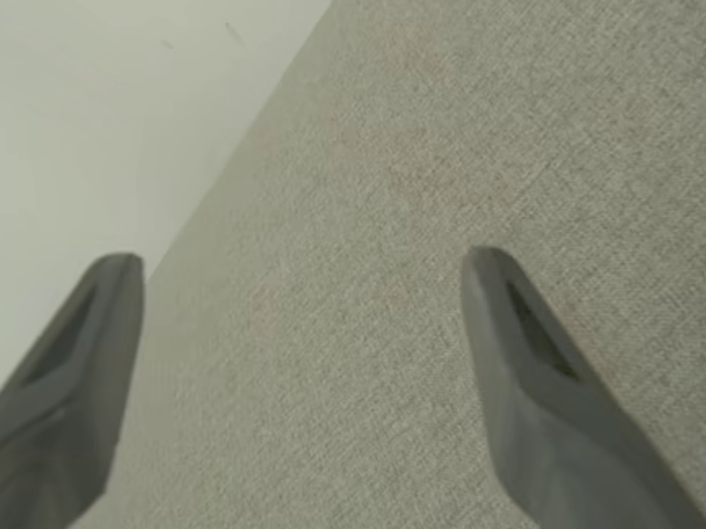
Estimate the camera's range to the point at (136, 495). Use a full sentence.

From where the picture was taken, the point at (136, 495) is about 35 cm away.

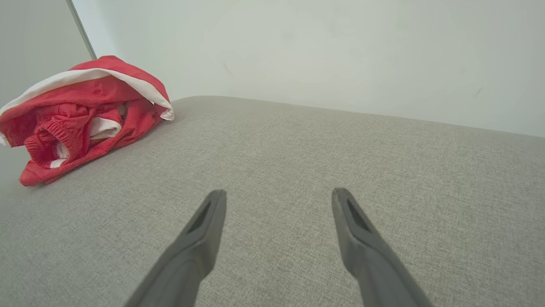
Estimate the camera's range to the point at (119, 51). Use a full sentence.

From where the picture was taken, the point at (119, 51) is about 107 cm away.

